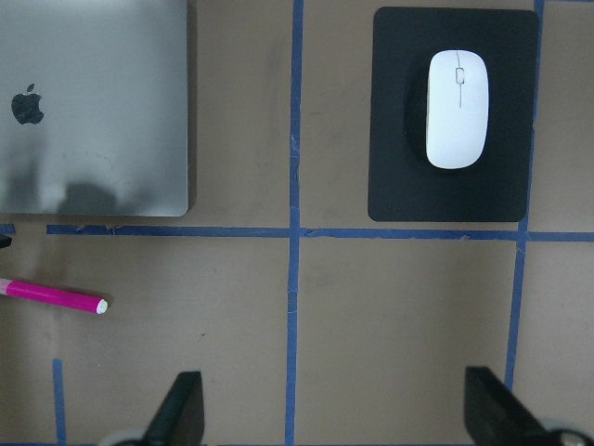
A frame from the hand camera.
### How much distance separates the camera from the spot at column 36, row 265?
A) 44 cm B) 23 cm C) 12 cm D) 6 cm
A) 44 cm

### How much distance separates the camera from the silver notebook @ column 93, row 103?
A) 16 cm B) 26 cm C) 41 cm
C) 41 cm

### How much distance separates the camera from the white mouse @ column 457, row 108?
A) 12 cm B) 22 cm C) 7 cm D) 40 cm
D) 40 cm

